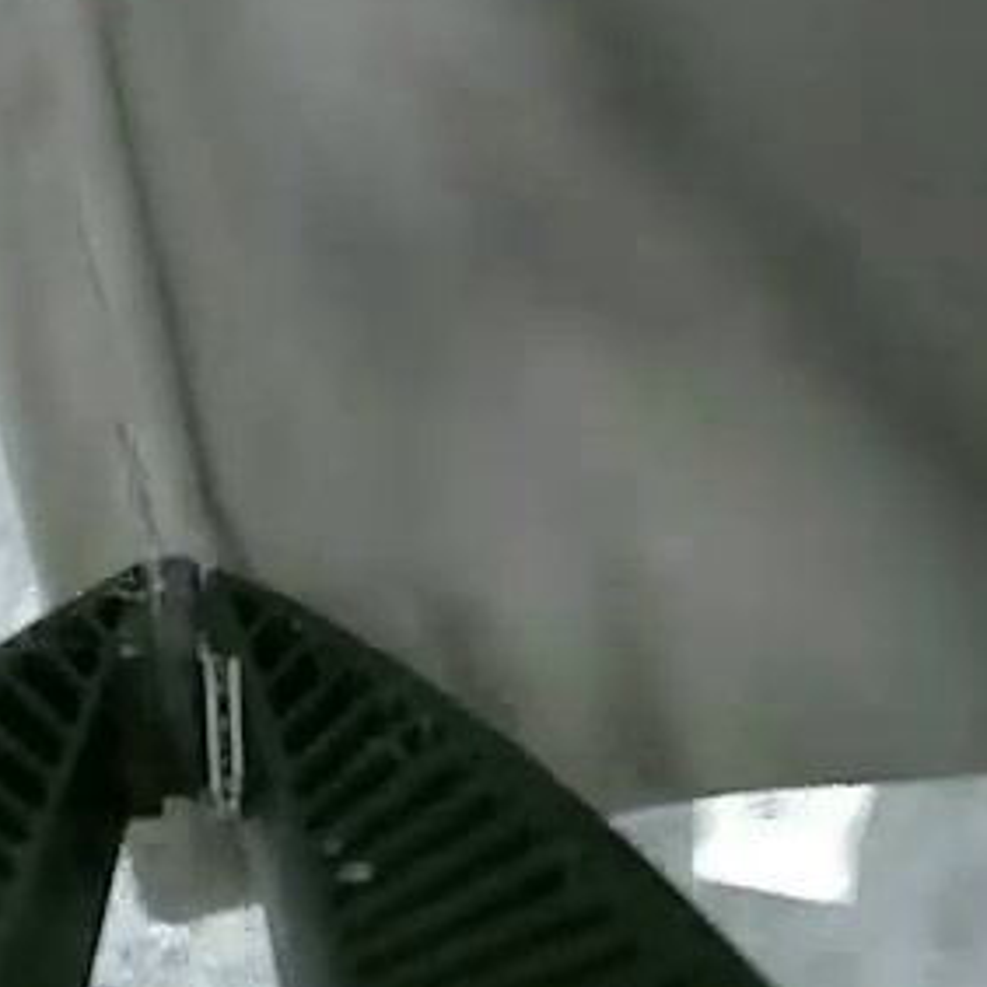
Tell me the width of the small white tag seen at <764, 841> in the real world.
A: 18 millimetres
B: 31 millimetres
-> A
